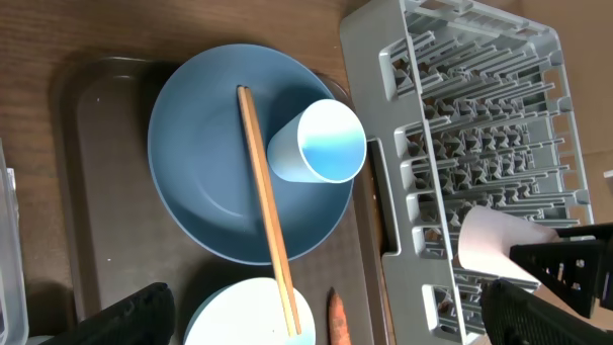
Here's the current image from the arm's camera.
To be level with the plate at 198,157, the gripper must still advance 21.5 cm.
In the left-right direction, the plate at 198,157 is displaced from the claw by 11.9 cm left.
